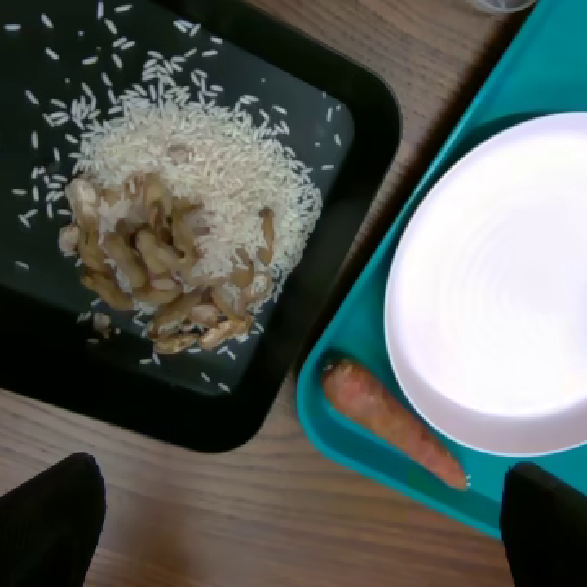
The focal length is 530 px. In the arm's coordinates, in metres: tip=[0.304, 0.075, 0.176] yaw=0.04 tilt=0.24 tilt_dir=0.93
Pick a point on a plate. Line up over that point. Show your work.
Plate: at (551, 278)
Spot straight below the gripper: (249, 273)
Error right in the picture: about 0.164 m
Error up in the picture: about -0.009 m
Picture right, in the arm's axes = (cos(yaw), sin(yaw)) = (cos(0.04), sin(0.04)) = (0.999, 0.040)
Picture up, in the arm's axes = (-sin(yaw), cos(yaw)) = (-0.040, 0.999)
Move = error right * picture right + error up * picture up = 0.164 * (0.999, 0.040) + (-0.009) * (-0.040, 0.999) = (0.164, -0.002) m
New position = tip + move = (0.304, 0.075) + (0.164, -0.002) = (0.468, 0.073) m
Distance to move = sqrt(0.164^2 + (-0.002)^2) = 0.164 m
Lined up before the move (within 0.02 m)? 0.164 >= 0.02, so no
